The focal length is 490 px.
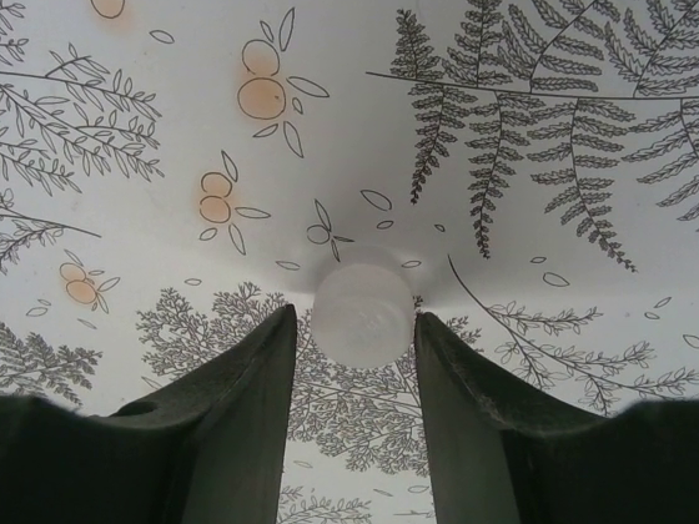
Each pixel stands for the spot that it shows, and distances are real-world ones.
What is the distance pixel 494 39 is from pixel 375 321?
8.1cm

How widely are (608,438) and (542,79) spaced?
4.06 inches

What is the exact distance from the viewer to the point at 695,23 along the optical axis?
0.357 feet

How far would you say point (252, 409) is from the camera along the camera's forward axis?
0.09m

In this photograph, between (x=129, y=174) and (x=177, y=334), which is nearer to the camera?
(x=129, y=174)

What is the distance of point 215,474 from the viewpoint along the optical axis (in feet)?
0.21

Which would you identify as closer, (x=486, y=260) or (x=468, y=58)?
(x=468, y=58)

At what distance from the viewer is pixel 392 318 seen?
0.472 feet

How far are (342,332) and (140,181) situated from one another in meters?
0.07

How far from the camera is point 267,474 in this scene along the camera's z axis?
0.10m

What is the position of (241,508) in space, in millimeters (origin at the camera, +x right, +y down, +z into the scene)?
(-17, 39, 78)

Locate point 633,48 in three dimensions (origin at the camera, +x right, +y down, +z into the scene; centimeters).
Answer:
(6.7, -5.1, 11.3)

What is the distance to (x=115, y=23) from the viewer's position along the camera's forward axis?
122 mm

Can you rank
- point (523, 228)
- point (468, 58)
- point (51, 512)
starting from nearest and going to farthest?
1. point (51, 512)
2. point (468, 58)
3. point (523, 228)

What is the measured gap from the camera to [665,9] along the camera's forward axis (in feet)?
0.35

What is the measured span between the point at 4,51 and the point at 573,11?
0.14 m

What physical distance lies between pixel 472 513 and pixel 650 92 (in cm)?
10.7

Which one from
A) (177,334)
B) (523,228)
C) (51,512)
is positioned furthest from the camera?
(177,334)

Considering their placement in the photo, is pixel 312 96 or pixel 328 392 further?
pixel 328 392

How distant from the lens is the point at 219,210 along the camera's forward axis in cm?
14.7

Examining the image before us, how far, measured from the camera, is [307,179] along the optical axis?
0.14 metres

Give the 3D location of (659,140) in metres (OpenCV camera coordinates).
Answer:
(0.080, -0.031, 0.123)

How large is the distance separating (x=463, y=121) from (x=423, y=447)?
12.7cm
